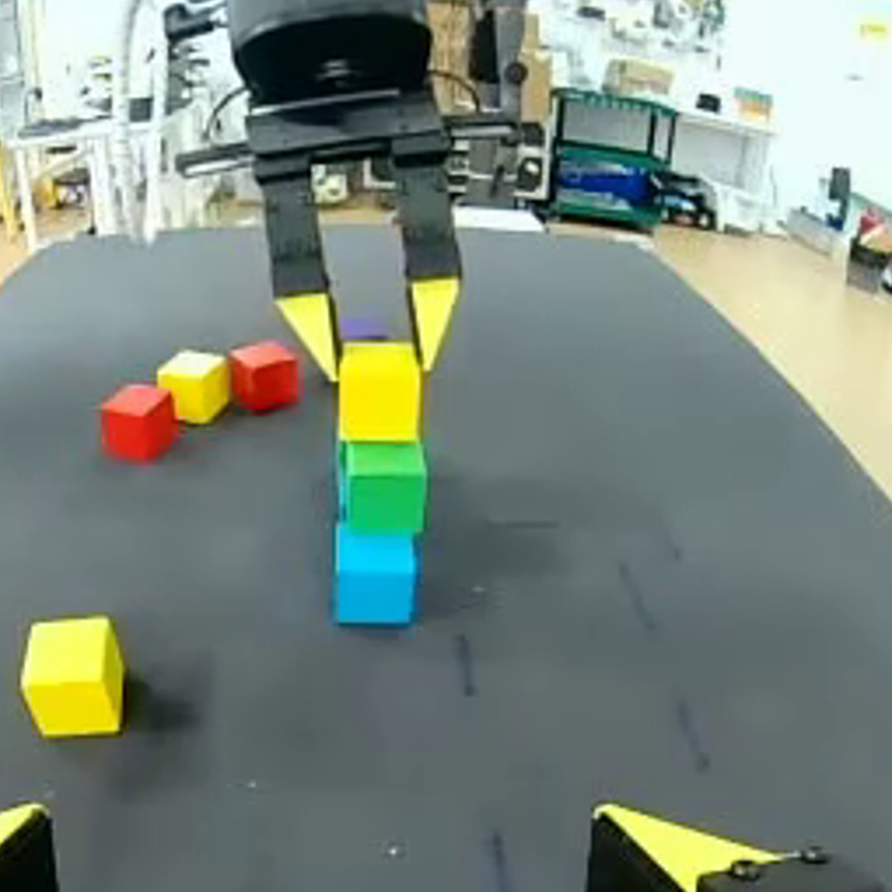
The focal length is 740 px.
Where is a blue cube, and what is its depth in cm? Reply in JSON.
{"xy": [376, 568], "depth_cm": 28.2}
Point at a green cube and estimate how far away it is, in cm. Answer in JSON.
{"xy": [383, 477], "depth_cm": 27.5}
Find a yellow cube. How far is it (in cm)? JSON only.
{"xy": [71, 662], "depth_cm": 24.0}
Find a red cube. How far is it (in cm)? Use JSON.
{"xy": [141, 411], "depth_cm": 37.3}
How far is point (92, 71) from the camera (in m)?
1.82
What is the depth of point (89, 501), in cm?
36.1
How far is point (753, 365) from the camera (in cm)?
50.6
